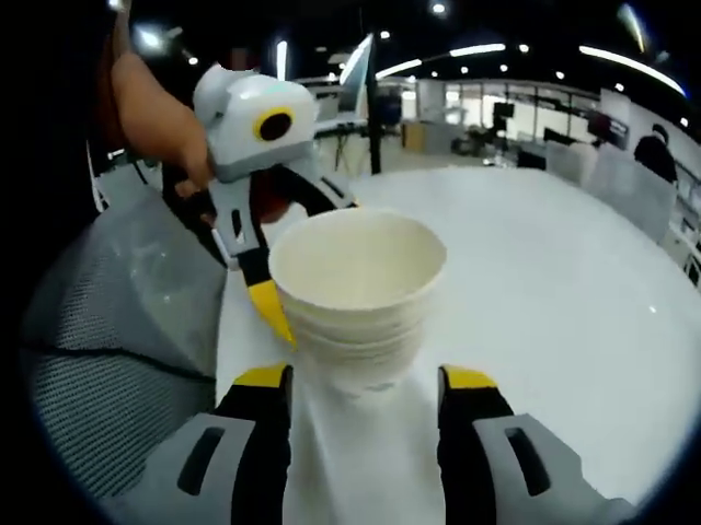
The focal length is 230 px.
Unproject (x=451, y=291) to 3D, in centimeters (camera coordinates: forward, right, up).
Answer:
(23.0, 9.3, -2.7)

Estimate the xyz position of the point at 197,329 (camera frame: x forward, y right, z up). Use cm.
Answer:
(20.4, -18.4, -7.1)

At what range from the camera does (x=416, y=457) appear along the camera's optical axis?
108 mm

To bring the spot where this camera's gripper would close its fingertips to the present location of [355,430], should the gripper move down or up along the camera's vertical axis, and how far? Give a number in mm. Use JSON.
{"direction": "down", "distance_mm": 55}

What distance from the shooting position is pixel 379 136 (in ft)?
2.162

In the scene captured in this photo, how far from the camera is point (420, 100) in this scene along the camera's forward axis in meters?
4.392

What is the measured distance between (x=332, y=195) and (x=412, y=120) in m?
5.796

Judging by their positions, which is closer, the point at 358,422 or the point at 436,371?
the point at 358,422

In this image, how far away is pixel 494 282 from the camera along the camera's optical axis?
23.5 centimetres

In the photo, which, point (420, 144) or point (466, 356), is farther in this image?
point (420, 144)

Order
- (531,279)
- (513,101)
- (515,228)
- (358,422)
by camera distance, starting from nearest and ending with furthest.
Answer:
(358,422) < (531,279) < (515,228) < (513,101)

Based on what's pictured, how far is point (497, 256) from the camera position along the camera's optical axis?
10.86 inches

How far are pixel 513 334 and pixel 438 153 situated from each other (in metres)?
5.414

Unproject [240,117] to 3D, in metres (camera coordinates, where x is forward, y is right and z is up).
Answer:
(0.104, -0.074, 0.090)

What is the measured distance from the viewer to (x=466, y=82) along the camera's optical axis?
372.0 cm

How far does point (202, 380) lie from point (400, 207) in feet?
1.302

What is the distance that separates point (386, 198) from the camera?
0.445m

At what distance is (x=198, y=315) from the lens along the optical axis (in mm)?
216

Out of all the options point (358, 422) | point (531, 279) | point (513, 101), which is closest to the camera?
point (358, 422)

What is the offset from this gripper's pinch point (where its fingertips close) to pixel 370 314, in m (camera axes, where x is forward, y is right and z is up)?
(-0.058, -0.009, 0.041)

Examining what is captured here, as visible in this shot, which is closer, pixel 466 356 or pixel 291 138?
pixel 291 138

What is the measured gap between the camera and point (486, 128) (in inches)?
158.63

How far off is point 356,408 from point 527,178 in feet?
2.885

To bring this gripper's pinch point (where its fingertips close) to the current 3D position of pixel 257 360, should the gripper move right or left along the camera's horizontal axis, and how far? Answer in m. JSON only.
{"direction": "left", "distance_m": 0.101}

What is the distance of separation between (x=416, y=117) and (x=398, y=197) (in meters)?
5.537

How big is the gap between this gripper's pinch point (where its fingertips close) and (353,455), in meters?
0.070

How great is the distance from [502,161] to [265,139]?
5.294m
